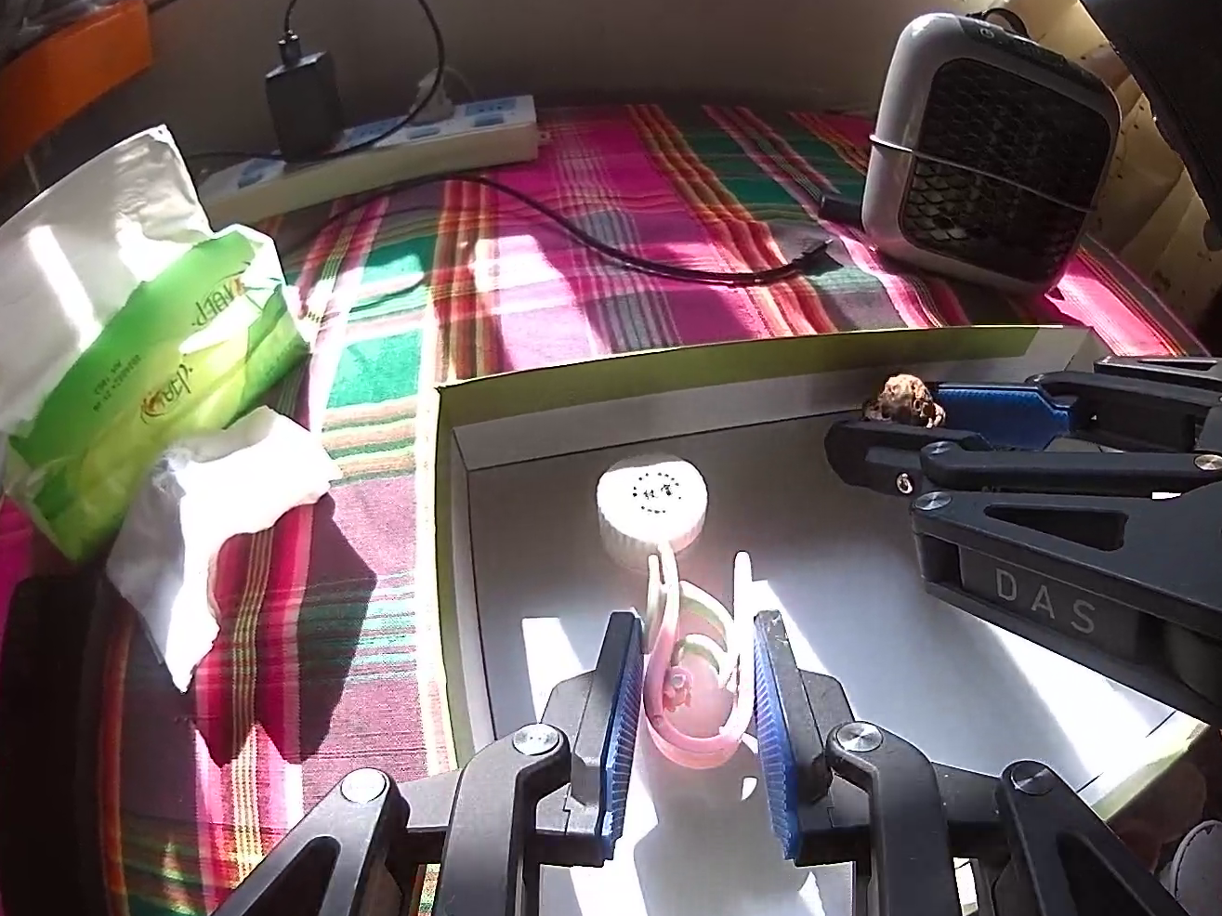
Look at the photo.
### Using the usual image convention with the origin at the top-left corner, which has a smaller row index: the white power strip or the small white round ribbed cap @ 649,498?
1: the white power strip 2: the small white round ribbed cap
1

### With only the camera's flash as light, would the white power strip receive less flash light than the small white round ribbed cap @ 649,498?
1: yes 2: no
1

### Would a line sliding down from the top of the photo reach the small white round ribbed cap @ 649,498 before the white power strip?
1: yes 2: no
2

